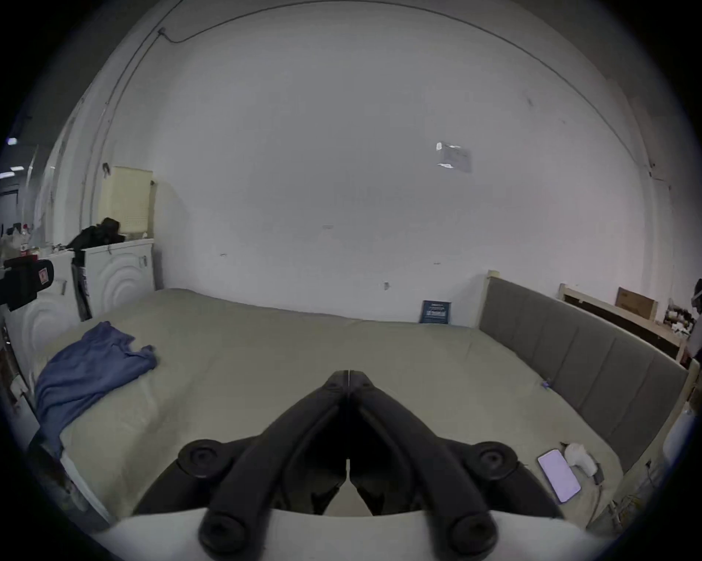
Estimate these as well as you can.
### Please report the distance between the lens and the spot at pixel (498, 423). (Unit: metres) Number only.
0.38

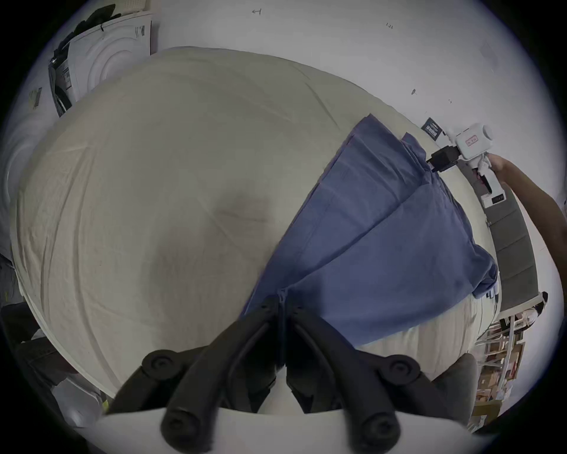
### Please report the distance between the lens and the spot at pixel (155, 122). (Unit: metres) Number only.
0.15

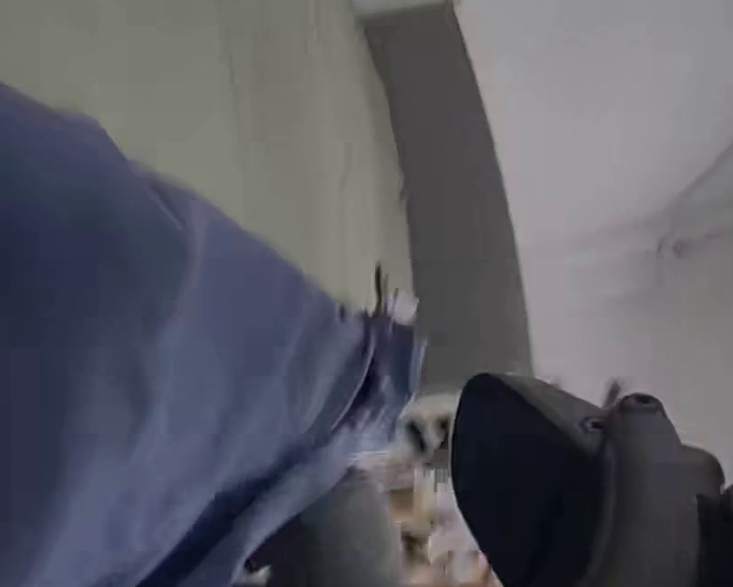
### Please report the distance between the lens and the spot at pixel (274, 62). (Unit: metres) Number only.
0.41

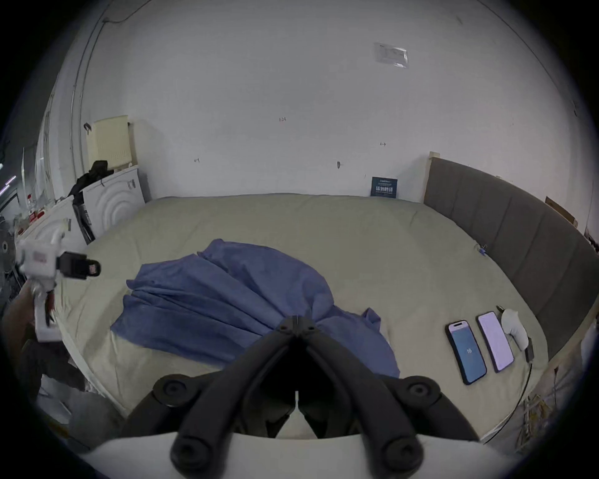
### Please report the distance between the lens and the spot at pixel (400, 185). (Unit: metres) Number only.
1.01

